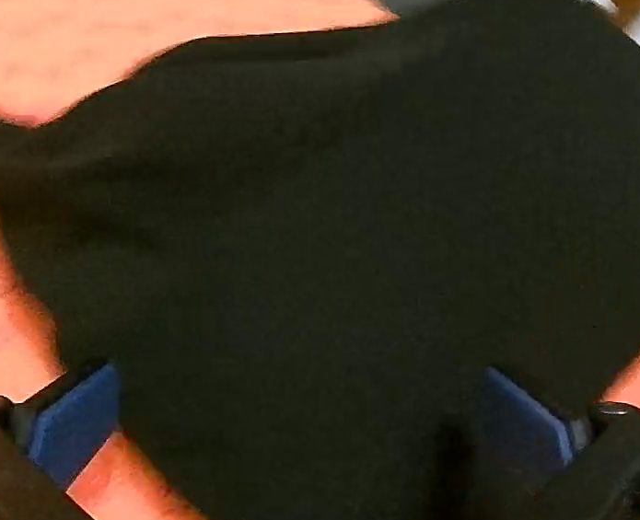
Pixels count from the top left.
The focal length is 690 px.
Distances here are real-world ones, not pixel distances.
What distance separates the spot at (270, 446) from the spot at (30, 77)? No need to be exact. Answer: Around 17 cm
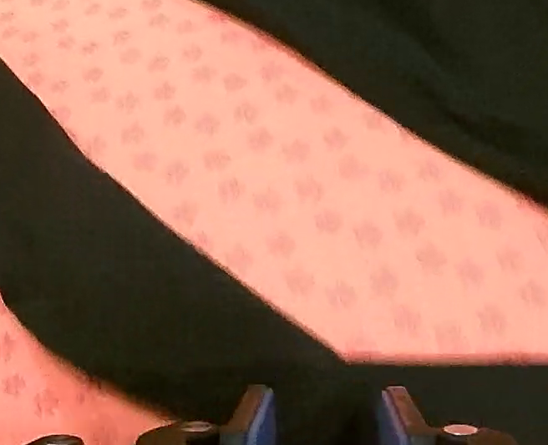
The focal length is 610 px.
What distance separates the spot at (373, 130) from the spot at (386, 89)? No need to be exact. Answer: Around 2 cm
